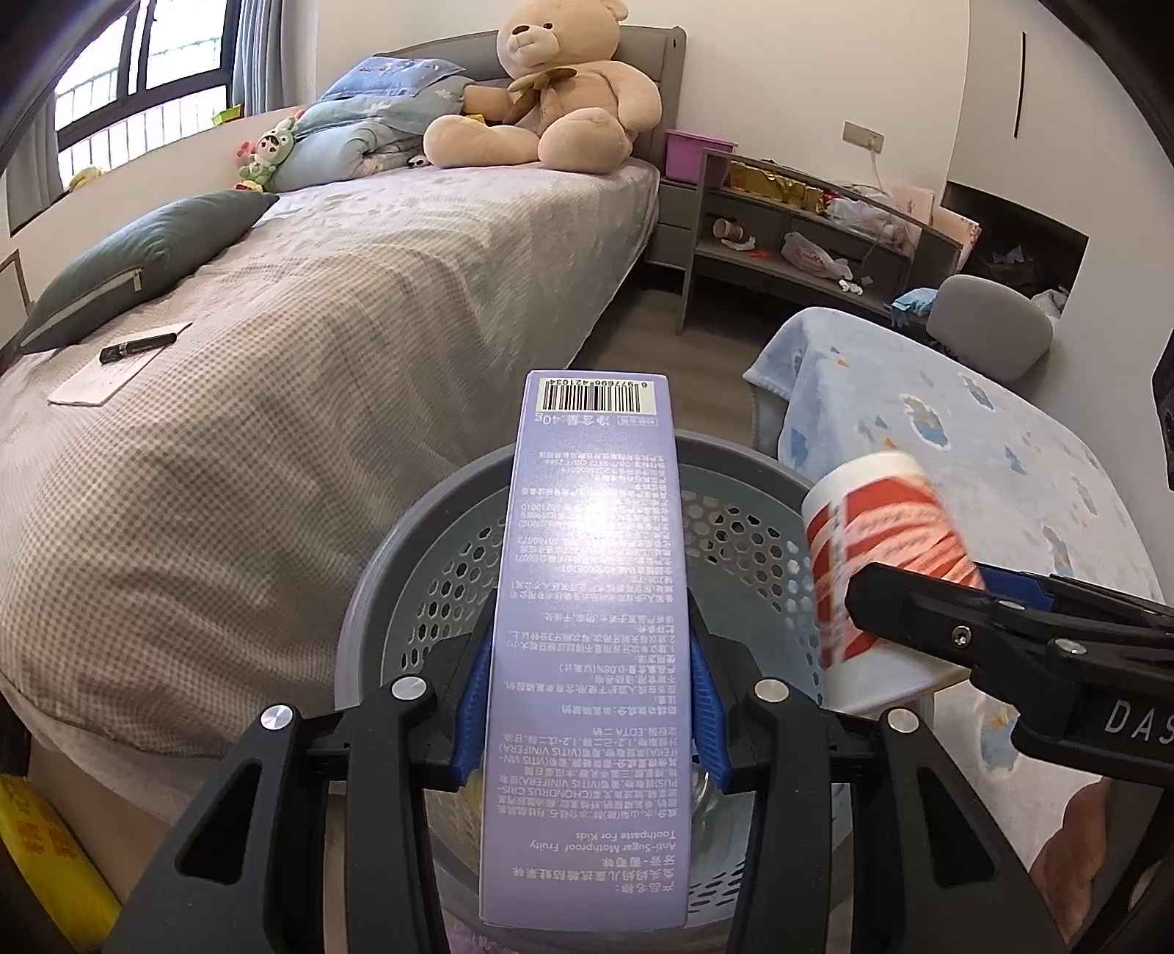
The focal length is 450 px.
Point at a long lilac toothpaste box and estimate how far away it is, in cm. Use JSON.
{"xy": [585, 836], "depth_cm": 7.2}
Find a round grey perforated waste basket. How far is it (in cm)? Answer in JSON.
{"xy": [422, 591], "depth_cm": 21.0}
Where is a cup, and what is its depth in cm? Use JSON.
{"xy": [878, 508], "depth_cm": 12.1}
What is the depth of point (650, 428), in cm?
12.4
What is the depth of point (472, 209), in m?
0.50
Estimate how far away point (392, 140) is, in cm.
101.2
